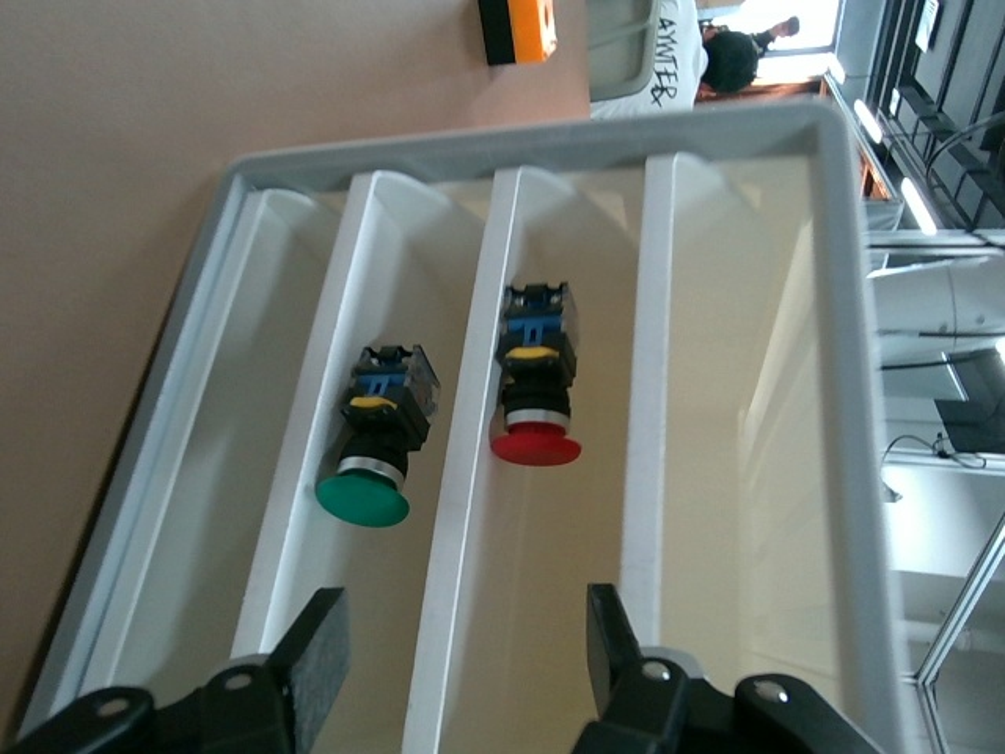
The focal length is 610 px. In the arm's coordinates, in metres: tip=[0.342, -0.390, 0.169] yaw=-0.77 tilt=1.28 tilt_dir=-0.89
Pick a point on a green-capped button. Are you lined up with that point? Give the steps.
Green-capped button: at (379, 450)
Spot straight below the gripper: (5, 539)
Error right in the picture ≈ 0.068 m
Error up in the picture ≈ 0.020 m
Picture right, in the arm's axes = (cos(yaw), sin(yaw)) = (cos(-0.77), sin(-0.77)) = (0.718, -0.696)
Picture up, in the arm's axes = (-sin(yaw), cos(yaw)) = (0.696, 0.718)
Move = error right × picture right + error up × picture up = 0.068 × (0.718, -0.696) + 0.020 × (0.696, 0.718) = (0.063, -0.033) m
Target = tip + move = (0.342, -0.390) + (0.063, -0.033) = (0.405, -0.423) m
Length of the move = √(0.063² + (-0.033)²) = 0.071 m
Lined up (within 0.02 m)? 0.071 ≥ 0.02, so no
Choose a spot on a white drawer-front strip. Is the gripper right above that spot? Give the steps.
White drawer-front strip: at (451, 520)
Spot straight below the gripper: (5, 539)
Error right in the picture ≈ 0.042 m
Error up in the picture ≈ 0.006 m
Picture right, in the arm's axes = (cos(yaw), sin(yaw)) = (cos(-0.77), sin(-0.77)) = (0.718, -0.696)
Picture up, in the arm's axes = (-sin(yaw), cos(yaw)) = (0.696, 0.718)
Move = error right × picture right + error up × picture up = 0.042 × (0.718, -0.696) + 0.006 × (0.696, 0.718) = (0.034, -0.025) m
Target = tip + move = (0.342, -0.390) + (0.034, -0.025) = (0.376, -0.415) m
Length of the move = √(0.034² + (-0.025)²) = 0.042 m
Lined up (within 0.02 m)? 0.042 ≥ 0.02, so no
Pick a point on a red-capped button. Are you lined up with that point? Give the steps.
Red-capped button: at (533, 391)
Spot straight below the gripper: (5, 539)
Error right in the picture ≈ 0.087 m
Error up in the picture ≈ 0.043 m
Picture right, in the arm's axes = (cos(yaw), sin(yaw)) = (cos(-0.77), sin(-0.77)) = (0.718, -0.696)
Picture up, in the arm's axes = (-sin(yaw), cos(yaw)) = (0.696, 0.718)
Move = error right × picture right + error up × picture up = 0.087 × (0.718, -0.696) + 0.043 × (0.696, 0.718) = (0.092, -0.030) m
Target = tip + move = (0.342, -0.390) + (0.092, -0.030) = (0.434, -0.420) m
Length of the move = √(0.092² + (-0.030)²) = 0.097 m
Lined up (within 0.02 m)? 0.097 ≥ 0.02, so no
